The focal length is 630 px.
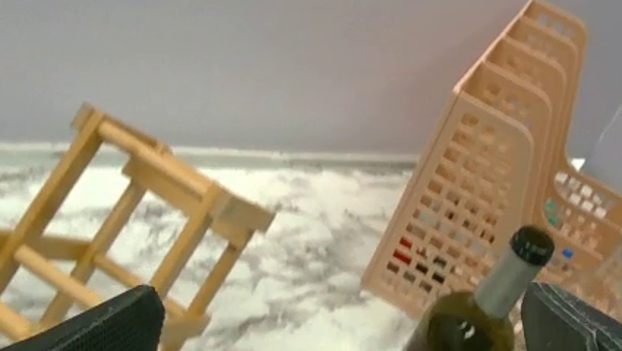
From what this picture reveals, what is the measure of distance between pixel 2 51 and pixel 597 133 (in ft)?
2.903

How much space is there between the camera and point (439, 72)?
2.816ft

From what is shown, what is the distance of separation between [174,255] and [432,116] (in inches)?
22.18

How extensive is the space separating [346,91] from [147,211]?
294 millimetres

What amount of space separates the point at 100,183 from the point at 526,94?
1.571 ft

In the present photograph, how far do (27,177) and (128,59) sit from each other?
0.171 metres

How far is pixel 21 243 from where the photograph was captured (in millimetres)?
459

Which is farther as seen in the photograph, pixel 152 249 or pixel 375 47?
pixel 375 47

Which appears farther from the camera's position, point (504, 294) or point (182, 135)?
point (182, 135)

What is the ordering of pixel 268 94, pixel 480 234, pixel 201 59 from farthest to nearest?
pixel 268 94
pixel 201 59
pixel 480 234

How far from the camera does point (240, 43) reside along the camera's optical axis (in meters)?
0.750

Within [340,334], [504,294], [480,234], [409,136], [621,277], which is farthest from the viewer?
[409,136]

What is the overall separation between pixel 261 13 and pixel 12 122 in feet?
0.995

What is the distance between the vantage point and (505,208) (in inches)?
23.09

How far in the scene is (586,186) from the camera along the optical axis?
2.876 feet

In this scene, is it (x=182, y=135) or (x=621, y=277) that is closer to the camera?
(x=621, y=277)

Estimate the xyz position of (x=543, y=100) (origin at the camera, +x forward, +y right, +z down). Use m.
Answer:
(0.600, 0.226, -0.073)

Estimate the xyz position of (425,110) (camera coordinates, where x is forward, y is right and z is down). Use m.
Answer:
(0.900, 0.164, -0.092)

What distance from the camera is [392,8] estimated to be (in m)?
0.767

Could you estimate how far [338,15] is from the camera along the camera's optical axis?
755 mm

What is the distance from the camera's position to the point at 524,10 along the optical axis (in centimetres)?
75.8

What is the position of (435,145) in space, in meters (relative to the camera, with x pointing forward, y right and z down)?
(0.592, 0.118, -0.028)

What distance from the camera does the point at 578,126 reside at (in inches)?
40.19
